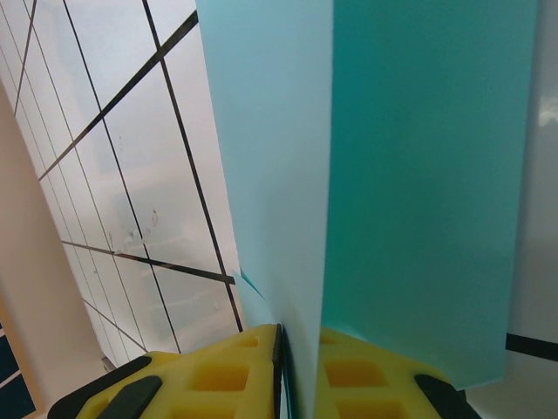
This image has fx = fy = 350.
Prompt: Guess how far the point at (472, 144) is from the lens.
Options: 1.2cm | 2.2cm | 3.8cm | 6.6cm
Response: 6.6cm

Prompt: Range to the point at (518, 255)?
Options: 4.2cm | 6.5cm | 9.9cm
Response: 6.5cm

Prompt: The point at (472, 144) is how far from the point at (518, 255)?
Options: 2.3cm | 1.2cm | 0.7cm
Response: 2.3cm

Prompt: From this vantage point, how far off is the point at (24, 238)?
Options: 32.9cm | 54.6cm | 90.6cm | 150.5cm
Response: 54.6cm

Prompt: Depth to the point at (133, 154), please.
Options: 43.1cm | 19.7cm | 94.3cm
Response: 19.7cm

